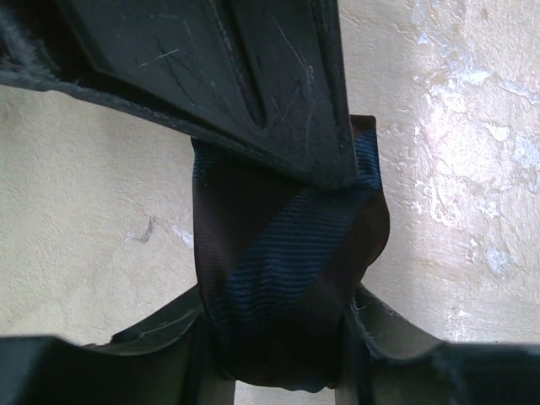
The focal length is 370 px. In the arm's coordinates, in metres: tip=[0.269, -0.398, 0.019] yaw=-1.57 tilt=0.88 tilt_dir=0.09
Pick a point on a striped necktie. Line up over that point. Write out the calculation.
Striped necktie: pixel (290, 236)
Where the gripper would land: (288, 263)
Offset right in the picture ≈ 0.008 m
Offset up in the picture ≈ 0.013 m
Picture right, in the arm's axes = (cos(yaw), sin(yaw)) = (cos(-1.57), sin(-1.57)) = (0.001, -1.000)
Picture up, in the arm's axes = (-sin(yaw), cos(yaw)) = (1.000, 0.001)
Move = offset right * picture right + offset up * picture up = 0.008 * (0.001, -1.000) + 0.013 * (1.000, 0.001) = (0.013, -0.008) m
Target = tip + move = (0.269, -0.398) + (0.013, -0.008) = (0.282, -0.406) m
Distance to move = sqrt(0.013^2 + (-0.008)^2) = 0.015 m
Lined up to begin with (within 0.02 m)? 0.015 < 0.02, so yes
